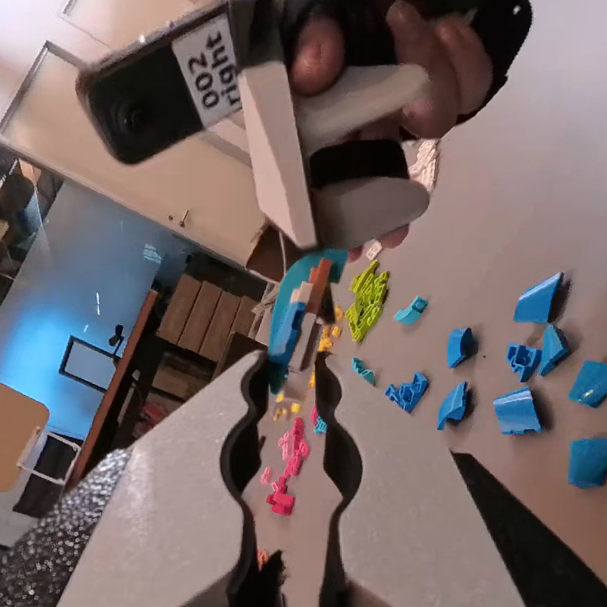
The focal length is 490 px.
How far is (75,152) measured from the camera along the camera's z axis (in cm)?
424.9

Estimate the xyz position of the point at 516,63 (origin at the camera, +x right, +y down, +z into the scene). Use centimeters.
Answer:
(14.8, -15.8, 39.3)

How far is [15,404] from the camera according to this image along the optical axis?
1.562m

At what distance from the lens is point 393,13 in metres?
0.209

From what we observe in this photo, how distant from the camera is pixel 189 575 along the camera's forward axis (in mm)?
63

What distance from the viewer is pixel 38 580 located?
62 millimetres

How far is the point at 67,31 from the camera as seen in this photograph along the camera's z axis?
4.467 meters

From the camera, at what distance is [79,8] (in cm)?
462.9

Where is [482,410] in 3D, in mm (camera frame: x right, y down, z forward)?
(86, 55, 232)

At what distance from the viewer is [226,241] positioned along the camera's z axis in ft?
14.966

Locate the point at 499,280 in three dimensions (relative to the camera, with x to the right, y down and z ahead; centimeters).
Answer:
(10.5, -0.7, 27.6)

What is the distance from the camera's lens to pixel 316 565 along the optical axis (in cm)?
28.9
